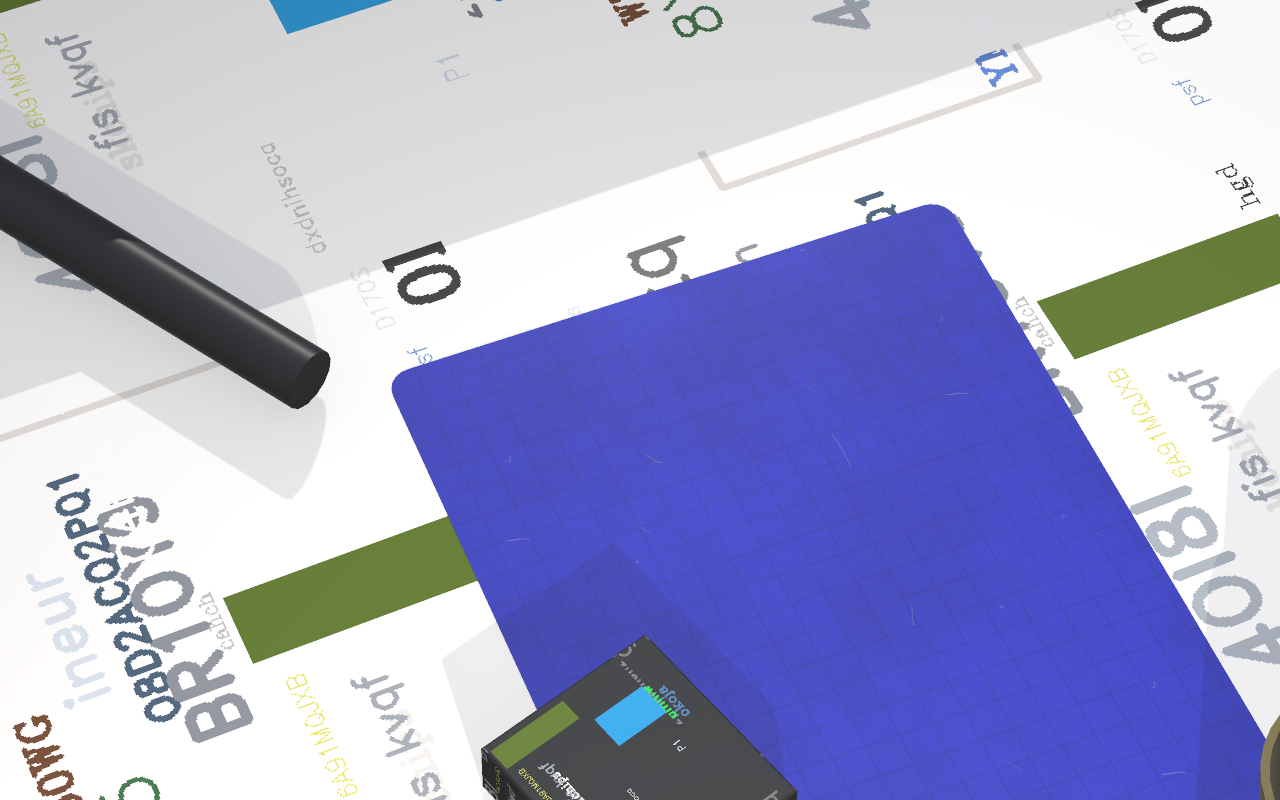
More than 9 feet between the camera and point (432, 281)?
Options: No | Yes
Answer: No
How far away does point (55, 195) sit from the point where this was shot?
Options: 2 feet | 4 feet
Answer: 4 feet
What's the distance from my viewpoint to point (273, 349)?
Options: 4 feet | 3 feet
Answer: 4 feet
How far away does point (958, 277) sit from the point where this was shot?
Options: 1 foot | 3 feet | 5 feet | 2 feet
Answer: 5 feet
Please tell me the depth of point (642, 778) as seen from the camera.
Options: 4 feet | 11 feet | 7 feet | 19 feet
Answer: 4 feet
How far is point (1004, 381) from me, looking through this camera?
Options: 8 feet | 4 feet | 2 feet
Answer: 4 feet
